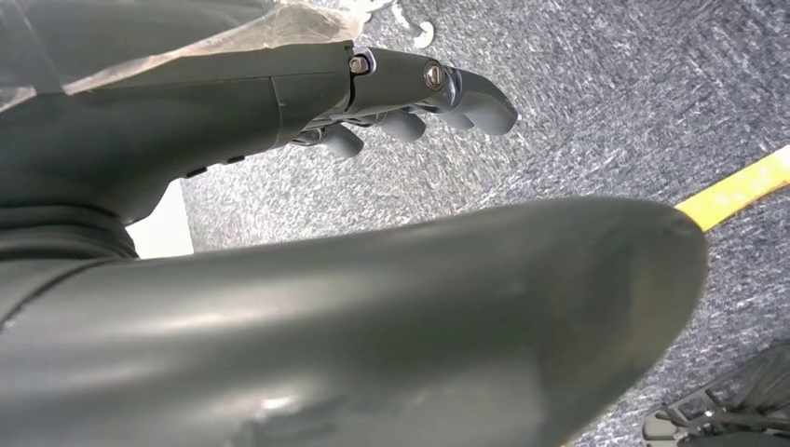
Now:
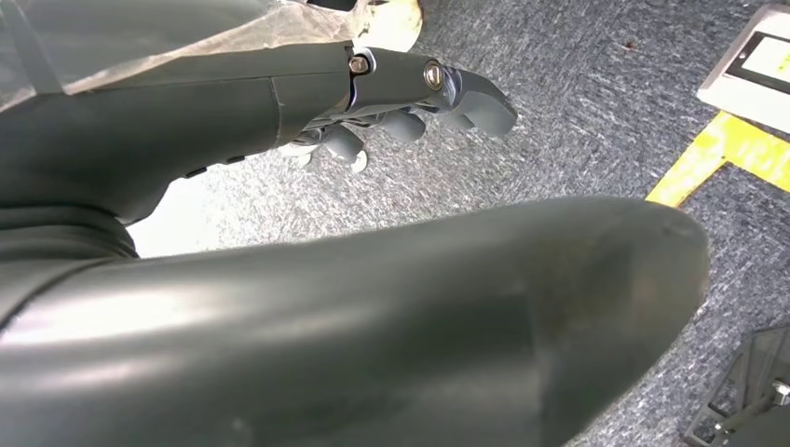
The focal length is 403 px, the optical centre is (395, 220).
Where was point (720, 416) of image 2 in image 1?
[711, 402]
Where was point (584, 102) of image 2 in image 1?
[717, 36]
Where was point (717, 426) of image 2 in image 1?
[706, 412]
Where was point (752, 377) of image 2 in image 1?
[764, 382]
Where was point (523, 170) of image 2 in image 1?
[607, 100]
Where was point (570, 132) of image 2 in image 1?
[683, 69]
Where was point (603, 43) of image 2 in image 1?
out of view
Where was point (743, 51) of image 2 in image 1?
out of view
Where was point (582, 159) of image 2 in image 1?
[683, 106]
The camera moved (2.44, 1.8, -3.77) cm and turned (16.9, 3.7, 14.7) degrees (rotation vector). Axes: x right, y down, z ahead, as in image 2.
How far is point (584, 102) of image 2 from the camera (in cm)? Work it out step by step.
In image 1: (717, 36)
Lens distortion: small
Corrected for the turn = (717, 36) rotated by (-16.9, -3.7, -14.7) degrees = (613, 109)
Disparity in x = 613 - 584 = 29 px
Pixels from centre = 613 - 395 = 218 px
Depth = (focal length · move right - pixels from centre · move ahead) / disparity = (403 · 2.44 - 218 · (-3.77)) / 29 = (983.32 - (-821.86)) / 29 = 1805.18 / 29 = 62.2 cm
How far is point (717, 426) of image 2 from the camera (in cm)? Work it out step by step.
In image 1: (706, 412)
Lens distortion: small
Corrected for the turn = (706, 412) rotated by (-16.9, -3.7, -14.7) degrees = (773, 467)
Disparity in x = 773 - 717 = 56 px
Pixels from centre = 773 - 395 = 378 px
Depth = (focal length · move right - pixels from centre · move ahead) / disparity = (403 · 2.44 - 378 · (-3.77)) / 56 = (983.32 - (-1425.06)) / 56 = 2408.38 / 56 = 43.0 cm
